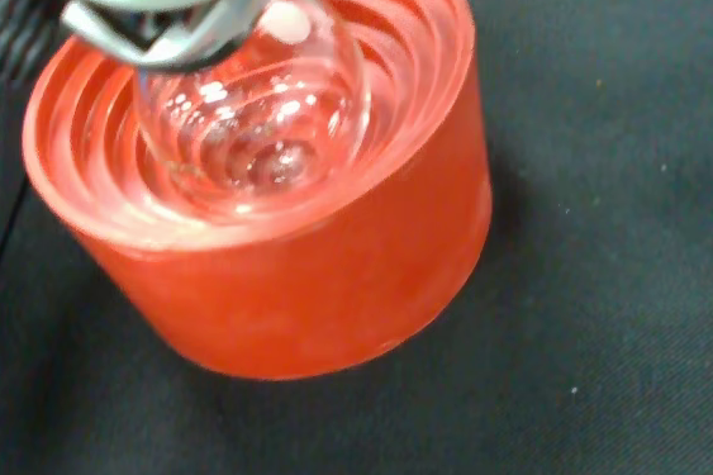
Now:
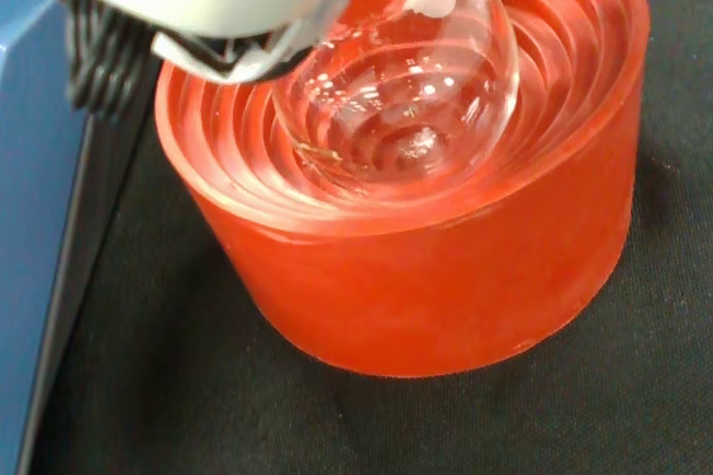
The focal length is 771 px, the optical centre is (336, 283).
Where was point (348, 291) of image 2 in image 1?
[212, 302]
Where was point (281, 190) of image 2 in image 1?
[149, 210]
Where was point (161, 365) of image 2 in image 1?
[51, 376]
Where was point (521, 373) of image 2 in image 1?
[385, 370]
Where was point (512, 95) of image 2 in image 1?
[366, 107]
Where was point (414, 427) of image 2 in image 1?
[288, 425]
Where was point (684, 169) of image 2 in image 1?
[538, 175]
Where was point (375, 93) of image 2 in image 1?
[238, 113]
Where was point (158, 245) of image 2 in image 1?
[51, 258]
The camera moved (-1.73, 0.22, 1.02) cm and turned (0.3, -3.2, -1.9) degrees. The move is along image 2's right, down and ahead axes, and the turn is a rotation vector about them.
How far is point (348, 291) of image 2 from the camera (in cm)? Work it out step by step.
Match in image 1: (212, 302)
Lens distortion: small
Without the rotation = (212, 302) rotated by (-0.3, 3.2, 1.9) degrees = (255, 303)
Parallax in x = 255 - 348 = -93 px
Pixels from centre = 255 - 336 = -81 px
Depth = (focal length × move right - pixels from centre × move ahead) / parallax = (771 × (-1.73) - (-81) × 1.02) / (-93) = (-1333.83 - (-82.62)) / (-93) = -1251.21 / (-93) = 13.5 cm
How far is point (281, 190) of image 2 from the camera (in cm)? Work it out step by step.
Match in image 1: (149, 210)
Lens distortion: small
Without the rotation = (149, 210) rotated by (-0.3, 3.2, 1.9) degrees = (197, 210)
Parallax in x = 197 - 281 = -84 px
Pixels from centre = 197 - 336 = -139 px
Depth = (focal length × move right - pixels from centre × move ahead) / parallax = (771 × (-1.73) - (-139) × 1.02) / (-84) = (-1333.83 - (-141.78)) / (-84) = -1192.05 / (-84) = 14.2 cm
